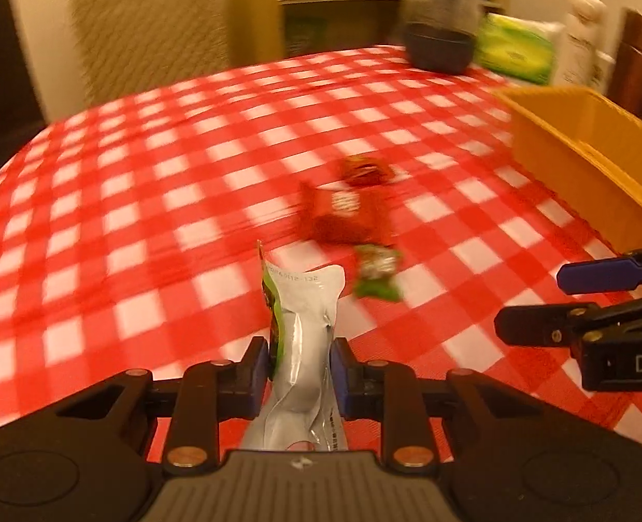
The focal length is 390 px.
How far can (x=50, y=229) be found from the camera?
0.897 ft

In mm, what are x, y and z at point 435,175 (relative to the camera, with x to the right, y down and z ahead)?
(100, -73, 319)

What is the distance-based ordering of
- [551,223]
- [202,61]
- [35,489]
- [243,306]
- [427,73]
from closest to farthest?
[35,489], [243,306], [551,223], [427,73], [202,61]

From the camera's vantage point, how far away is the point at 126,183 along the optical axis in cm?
31.5

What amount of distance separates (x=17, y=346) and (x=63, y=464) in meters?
0.21

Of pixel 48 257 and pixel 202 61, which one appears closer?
pixel 48 257

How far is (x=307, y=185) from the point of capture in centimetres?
26.1

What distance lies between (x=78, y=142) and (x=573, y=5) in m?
0.71

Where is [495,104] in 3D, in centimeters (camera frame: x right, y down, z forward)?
(23.2, -20.3, 44.3)

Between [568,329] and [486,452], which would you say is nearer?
[486,452]

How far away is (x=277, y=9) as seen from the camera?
0.83 m

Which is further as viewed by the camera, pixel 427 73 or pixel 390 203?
pixel 427 73

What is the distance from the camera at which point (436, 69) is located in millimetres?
517

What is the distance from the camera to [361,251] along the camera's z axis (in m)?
0.24

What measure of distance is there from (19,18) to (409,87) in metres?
1.23

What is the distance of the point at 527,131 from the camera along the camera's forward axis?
11.83 inches

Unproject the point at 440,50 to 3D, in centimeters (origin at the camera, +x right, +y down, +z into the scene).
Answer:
(17.9, -30.7, 48.9)

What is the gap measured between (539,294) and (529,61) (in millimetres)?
512

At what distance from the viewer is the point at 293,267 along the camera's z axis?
9.72 inches

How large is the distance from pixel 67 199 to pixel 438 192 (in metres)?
0.33

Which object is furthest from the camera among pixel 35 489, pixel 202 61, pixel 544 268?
pixel 202 61

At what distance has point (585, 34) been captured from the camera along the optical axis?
39.6 centimetres

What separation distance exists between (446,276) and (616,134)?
0.34 meters
